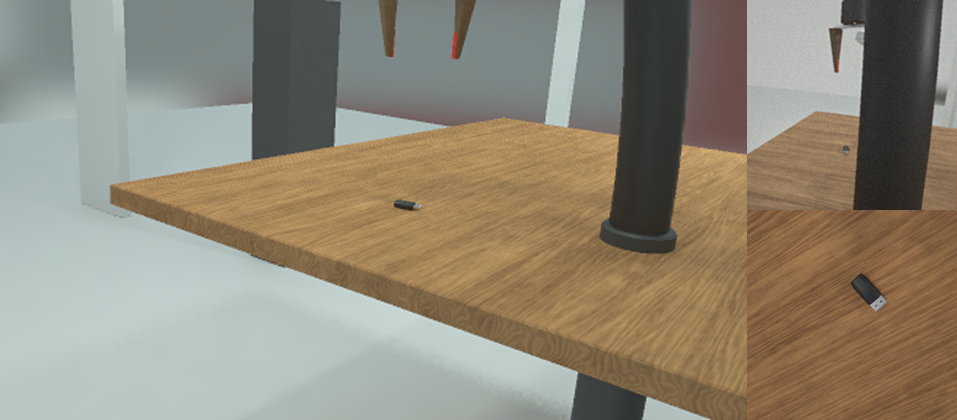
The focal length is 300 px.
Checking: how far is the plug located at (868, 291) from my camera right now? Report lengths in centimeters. Estimated at 27.7cm.
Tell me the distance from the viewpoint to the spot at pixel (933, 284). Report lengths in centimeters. Looks like 28.4cm.
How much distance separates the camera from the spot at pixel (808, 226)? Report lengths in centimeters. Around 27.2cm.
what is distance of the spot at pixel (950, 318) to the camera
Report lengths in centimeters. I'd estimate 29.4cm.
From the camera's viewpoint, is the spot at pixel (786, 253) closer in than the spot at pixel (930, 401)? Yes
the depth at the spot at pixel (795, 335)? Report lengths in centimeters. Looks like 30.3cm.
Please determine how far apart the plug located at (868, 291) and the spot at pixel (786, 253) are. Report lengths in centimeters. ~8.2cm
